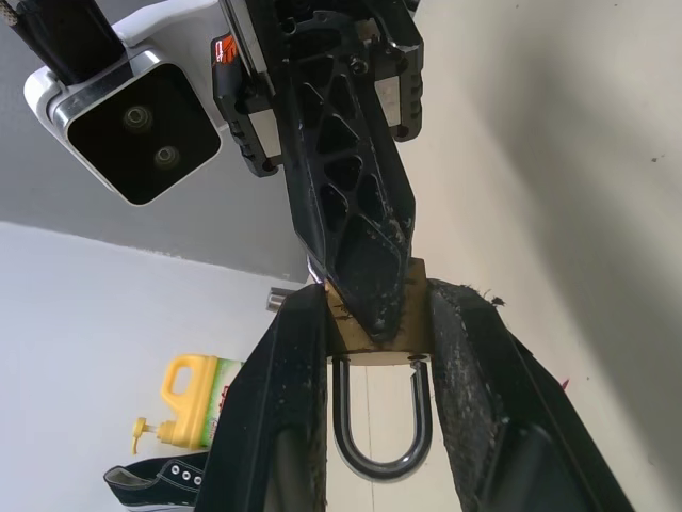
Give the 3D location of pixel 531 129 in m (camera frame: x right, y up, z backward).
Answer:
(0.104, 0.070, -0.225)

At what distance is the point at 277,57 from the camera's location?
0.351 ft

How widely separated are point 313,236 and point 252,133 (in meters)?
0.04

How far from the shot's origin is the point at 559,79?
0.688ft

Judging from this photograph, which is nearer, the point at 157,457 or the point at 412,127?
the point at 412,127

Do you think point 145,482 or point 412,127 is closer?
point 412,127

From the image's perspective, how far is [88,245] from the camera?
32.64 inches

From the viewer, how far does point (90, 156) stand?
4.83 inches

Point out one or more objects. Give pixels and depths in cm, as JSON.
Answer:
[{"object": "small golden-brass padlock", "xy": [417, 320], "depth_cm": 8.9}]

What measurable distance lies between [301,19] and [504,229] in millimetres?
159

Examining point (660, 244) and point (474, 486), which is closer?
point (474, 486)

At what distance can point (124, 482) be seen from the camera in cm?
53.9

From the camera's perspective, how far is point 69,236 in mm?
833

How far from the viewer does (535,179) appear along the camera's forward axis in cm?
21.3

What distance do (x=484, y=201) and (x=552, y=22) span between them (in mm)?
103

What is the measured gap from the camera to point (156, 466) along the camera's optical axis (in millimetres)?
550

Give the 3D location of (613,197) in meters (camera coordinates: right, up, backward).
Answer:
(0.108, 0.024, -0.162)

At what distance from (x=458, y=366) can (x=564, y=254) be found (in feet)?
0.44
